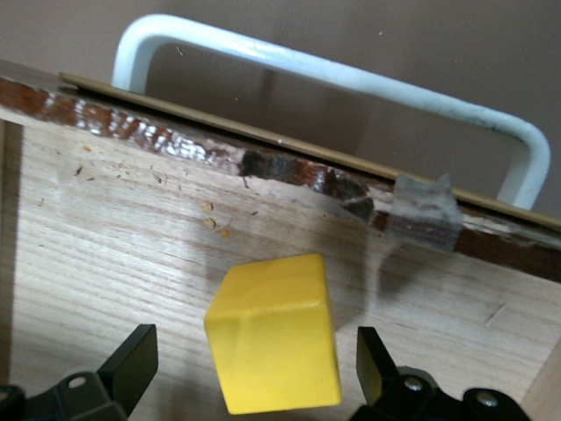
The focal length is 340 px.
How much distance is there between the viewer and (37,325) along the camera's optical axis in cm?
20.0

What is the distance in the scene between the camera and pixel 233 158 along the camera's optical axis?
0.316 feet

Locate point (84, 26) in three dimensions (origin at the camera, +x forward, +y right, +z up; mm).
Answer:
(265, -153, 144)

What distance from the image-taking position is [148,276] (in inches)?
7.34

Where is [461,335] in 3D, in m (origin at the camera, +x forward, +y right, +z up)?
(0.182, 0.098, -0.068)

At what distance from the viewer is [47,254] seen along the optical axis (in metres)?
0.188

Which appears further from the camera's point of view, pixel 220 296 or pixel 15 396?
pixel 220 296

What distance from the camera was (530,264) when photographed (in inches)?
3.81

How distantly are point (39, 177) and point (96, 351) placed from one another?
10.6cm

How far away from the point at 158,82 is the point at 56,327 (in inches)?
7.47

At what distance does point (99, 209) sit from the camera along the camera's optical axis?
0.178 meters

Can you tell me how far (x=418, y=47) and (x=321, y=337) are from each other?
219mm

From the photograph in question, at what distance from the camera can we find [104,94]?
120mm

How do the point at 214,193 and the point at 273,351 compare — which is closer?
the point at 273,351

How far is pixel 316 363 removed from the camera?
0.131m

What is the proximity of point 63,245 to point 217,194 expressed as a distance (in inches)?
3.64

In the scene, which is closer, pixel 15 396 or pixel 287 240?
pixel 15 396

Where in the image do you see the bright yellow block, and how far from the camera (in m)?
[276,332], 0.129 m
